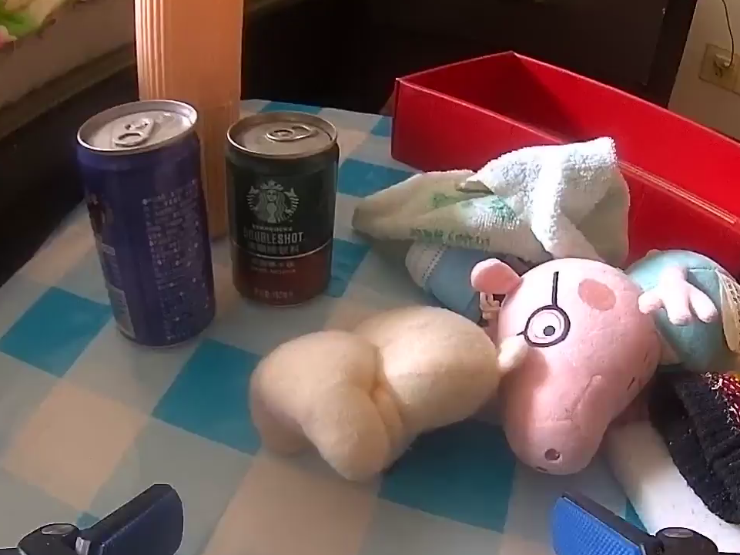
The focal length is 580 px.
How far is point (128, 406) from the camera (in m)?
0.246
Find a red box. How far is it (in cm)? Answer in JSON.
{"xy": [691, 176], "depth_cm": 42.3}
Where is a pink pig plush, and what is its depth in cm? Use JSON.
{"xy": [593, 349], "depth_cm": 21.3}
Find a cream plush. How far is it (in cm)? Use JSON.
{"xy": [353, 395], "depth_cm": 19.3}
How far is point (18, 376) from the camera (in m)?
0.250
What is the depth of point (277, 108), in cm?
49.2
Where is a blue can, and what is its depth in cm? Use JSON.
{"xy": [139, 154], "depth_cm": 19.7}
